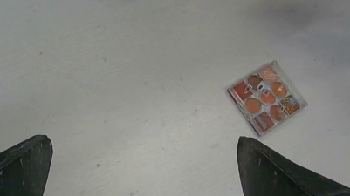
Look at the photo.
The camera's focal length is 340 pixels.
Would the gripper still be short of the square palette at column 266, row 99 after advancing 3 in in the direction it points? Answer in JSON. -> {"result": true}
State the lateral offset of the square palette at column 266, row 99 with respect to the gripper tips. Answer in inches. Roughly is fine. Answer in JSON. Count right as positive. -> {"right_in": 5}
